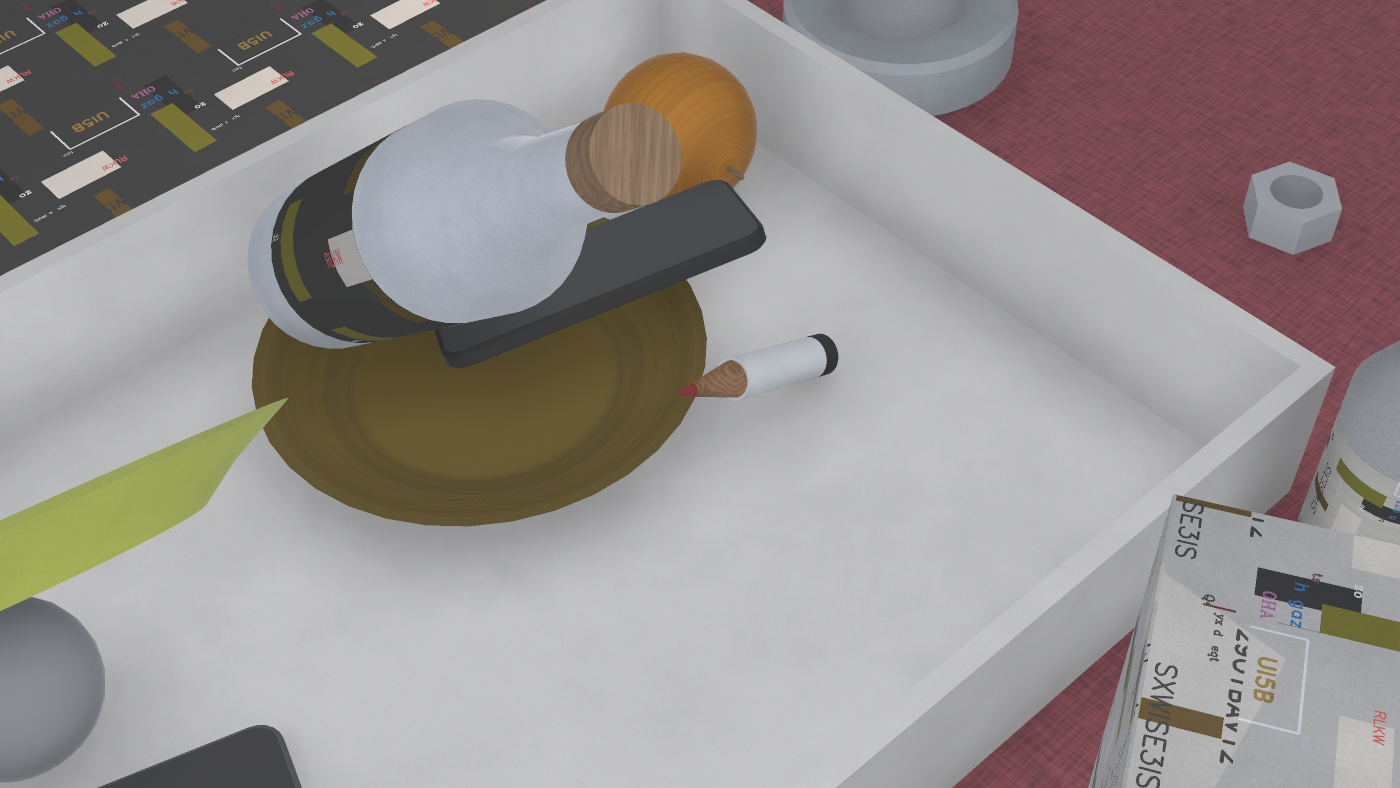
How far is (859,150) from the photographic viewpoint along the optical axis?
2.630ft

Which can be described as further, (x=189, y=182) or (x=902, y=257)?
(x=902, y=257)

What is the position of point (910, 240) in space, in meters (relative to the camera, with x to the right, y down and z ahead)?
(0.100, -0.073, 0.807)

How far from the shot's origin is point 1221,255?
80.6cm

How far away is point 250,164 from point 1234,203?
1.527 feet

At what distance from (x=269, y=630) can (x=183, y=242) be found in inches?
7.36

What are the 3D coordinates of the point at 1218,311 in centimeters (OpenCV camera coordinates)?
(20.5, -3.3, 67.5)

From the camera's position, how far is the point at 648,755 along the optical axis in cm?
62.7

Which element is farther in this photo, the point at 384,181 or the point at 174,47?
the point at 174,47

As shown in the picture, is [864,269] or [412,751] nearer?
[412,751]

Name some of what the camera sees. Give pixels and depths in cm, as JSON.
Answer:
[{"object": "phone", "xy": [622, 268], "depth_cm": 73.6}, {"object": "bottle", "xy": [451, 219], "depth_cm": 56.0}]

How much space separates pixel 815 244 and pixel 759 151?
0.074 metres

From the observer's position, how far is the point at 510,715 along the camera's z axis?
2.097ft

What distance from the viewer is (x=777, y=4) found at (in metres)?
0.951

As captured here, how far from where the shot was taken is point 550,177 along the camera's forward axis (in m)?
0.514

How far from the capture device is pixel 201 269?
0.762 metres

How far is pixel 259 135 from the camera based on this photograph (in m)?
1.859

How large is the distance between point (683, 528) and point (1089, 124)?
33.3cm
